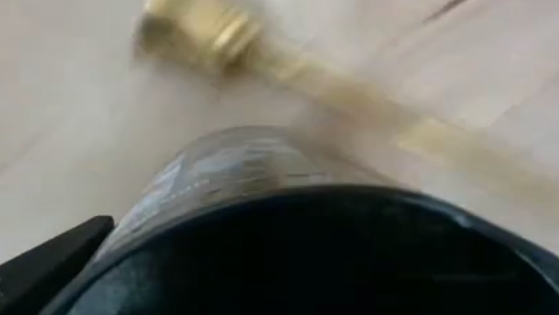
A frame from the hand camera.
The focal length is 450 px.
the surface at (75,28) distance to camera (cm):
14.4
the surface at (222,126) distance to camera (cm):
15.5
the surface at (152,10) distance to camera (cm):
12.1
